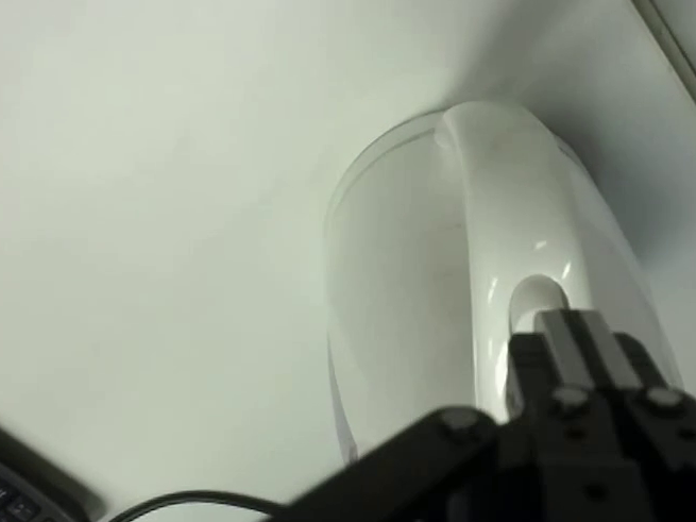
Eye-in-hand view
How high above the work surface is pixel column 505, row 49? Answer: It's 0 centimetres up.
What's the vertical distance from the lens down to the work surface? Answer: The camera is at 41 centimetres.
